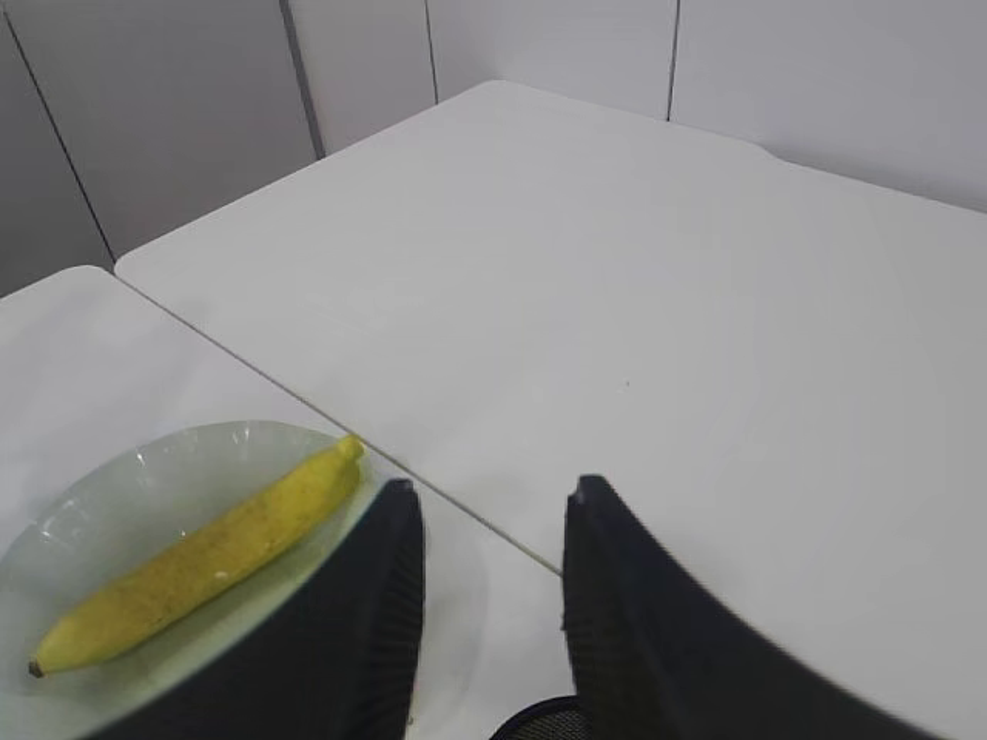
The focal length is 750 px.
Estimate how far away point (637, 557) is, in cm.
9.1
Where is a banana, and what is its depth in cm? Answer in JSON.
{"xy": [202, 563], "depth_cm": 42.8}
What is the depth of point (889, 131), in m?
0.786
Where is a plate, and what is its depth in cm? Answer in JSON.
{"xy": [93, 511], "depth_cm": 45.2}
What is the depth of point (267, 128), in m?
1.497
